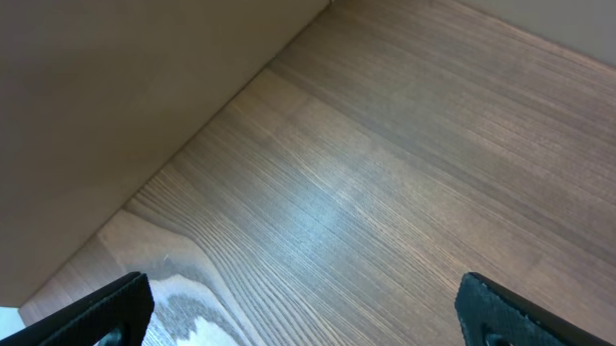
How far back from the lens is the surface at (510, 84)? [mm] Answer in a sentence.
It's roughly 458 mm from the lens.
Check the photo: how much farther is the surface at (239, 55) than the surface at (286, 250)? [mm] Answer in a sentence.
It's 72 mm farther away.
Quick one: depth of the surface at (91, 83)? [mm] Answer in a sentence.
It's about 357 mm away.
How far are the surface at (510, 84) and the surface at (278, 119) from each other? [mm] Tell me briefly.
Approximately 341 mm.
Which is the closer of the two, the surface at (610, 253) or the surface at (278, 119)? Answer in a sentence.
The surface at (610, 253) is nearer.
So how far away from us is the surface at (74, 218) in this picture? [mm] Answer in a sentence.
I'd estimate 441 mm.
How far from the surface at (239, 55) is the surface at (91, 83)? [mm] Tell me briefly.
~211 mm
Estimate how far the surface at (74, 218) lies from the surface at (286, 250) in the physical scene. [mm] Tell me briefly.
Around 296 mm, point to point.
